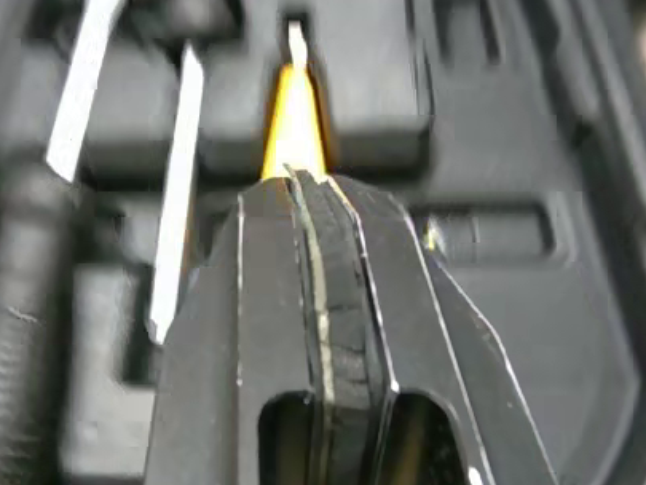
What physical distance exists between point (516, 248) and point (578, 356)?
0.078 feet

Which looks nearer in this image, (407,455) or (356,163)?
(407,455)

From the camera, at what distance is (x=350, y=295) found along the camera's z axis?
6.4 cm

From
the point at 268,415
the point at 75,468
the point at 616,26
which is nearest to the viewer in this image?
the point at 268,415

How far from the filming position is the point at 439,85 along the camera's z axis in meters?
0.137

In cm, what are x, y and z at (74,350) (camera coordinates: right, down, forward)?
(-4.2, 1.8, 10.3)

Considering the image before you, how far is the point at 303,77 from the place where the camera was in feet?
0.426

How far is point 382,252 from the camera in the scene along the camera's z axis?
0.070 m

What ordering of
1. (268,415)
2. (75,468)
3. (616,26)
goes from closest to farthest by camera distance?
(268,415)
(75,468)
(616,26)

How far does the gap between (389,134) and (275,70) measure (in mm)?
28

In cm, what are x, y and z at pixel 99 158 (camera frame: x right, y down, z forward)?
(-4.6, -1.7, 12.5)

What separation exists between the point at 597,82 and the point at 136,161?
9.4 centimetres

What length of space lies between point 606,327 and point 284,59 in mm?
81

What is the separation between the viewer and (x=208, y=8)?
0.132 metres

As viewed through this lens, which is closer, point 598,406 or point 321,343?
point 321,343

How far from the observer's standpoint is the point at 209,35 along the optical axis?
132mm

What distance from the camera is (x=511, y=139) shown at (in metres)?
0.129

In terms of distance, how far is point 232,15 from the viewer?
0.442ft

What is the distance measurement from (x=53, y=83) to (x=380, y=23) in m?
0.074

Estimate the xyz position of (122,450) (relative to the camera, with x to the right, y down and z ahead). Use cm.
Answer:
(-3.1, 3.2, 9.6)

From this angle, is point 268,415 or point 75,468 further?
point 75,468

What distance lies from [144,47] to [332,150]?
53 millimetres

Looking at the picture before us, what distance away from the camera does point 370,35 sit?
5.17 inches
